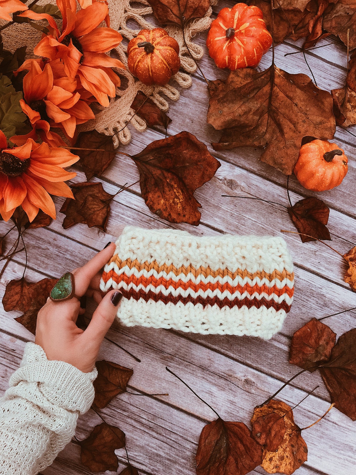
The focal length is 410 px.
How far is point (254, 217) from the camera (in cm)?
53.4
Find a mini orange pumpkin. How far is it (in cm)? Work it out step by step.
Position in the image: (153, 56)
Edge pixels: (149, 30), (158, 85)
Apparent size = sqrt((158 - 149)**2 + (85 - 30)**2) = 56 px
Real size ~ 6.7 cm
Distance = focal length * real size / apparent size = 410 * 6.7 / 56 = 49.1 cm
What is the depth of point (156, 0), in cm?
51.2
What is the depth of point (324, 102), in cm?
50.5
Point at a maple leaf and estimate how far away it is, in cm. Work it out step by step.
Position in the image: (270, 113)
Edge pixels: (209, 105), (334, 123)
Apparent size = sqrt((334 - 209)**2 + (123 - 105)**2) = 126 px
Real size ~ 15.8 cm
Distance = focal length * real size / apparent size = 410 * 15.8 / 126 = 51.4 cm
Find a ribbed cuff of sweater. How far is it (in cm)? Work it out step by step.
Position in the image: (56, 380)
Edge pixels: (22, 361), (93, 399)
Apparent size = sqrt((93 - 22)**2 + (399 - 361)**2) = 81 px
Real size ~ 8.9 cm
Distance = focal length * real size / apparent size = 410 * 8.9 / 81 = 45.0 cm
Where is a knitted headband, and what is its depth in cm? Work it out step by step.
Position in the image: (201, 281)
Edge pixels: (103, 273), (293, 290)
Apparent size = sqrt((293 - 103)**2 + (290 - 273)**2) = 191 px
Real size ~ 22.4 cm
Distance = focal length * real size / apparent size = 410 * 22.4 / 191 = 48.1 cm
